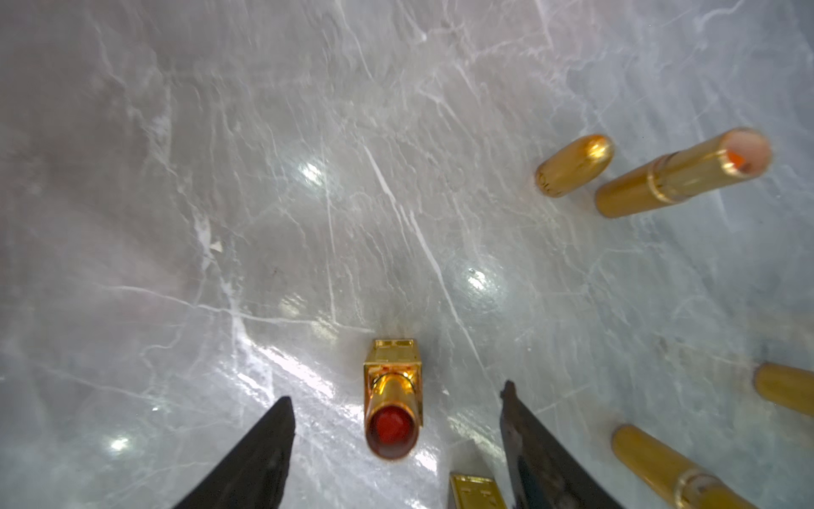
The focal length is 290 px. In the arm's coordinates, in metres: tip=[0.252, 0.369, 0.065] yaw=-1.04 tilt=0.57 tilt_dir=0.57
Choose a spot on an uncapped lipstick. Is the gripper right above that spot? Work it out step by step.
Uncapped lipstick: at (391, 410)
Where the gripper would land: (400, 411)
Offset right in the picture ≈ -0.003 m
Offset up in the picture ≈ 0.003 m
Picture right, in the arm's axes = (cos(yaw), sin(yaw)) = (cos(-1.04), sin(-1.04)) = (0.506, -0.862)
Picture up, in the arm's axes = (-sin(yaw), cos(yaw)) = (0.862, 0.506)
Move = offset right × picture right + offset up × picture up = -0.003 × (0.506, -0.862) + 0.003 × (0.862, 0.506) = (0.001, 0.004) m
Target = tip + move = (0.252, 0.369) + (0.001, 0.004) = (0.253, 0.373) m
Distance to move = √(0.001² + 0.004²) = 0.004 m
Lined up (within 0.02 m)? 0.004 < 0.02, so yes
